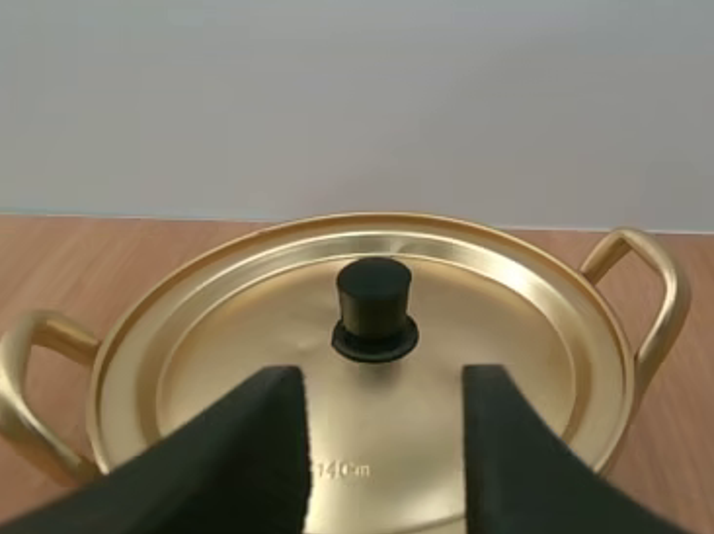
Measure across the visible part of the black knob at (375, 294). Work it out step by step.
Actual size ≈ 3.2 cm
Endpoints: (375, 256), (375, 361)
Size in the image = 361 - 256 = 105 px
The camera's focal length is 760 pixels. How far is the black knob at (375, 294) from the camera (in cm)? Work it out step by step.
Distance from the camera = focal length × actual size / size in the image = 760 × 3.2 / 105 = 23.2 cm
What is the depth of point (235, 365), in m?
0.233
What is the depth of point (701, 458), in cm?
29.9
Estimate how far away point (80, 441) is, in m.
0.296
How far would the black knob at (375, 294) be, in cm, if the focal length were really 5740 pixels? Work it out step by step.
Distance from the camera = focal length × actual size / size in the image = 5740 × 3.2 / 105 = 174.9 cm
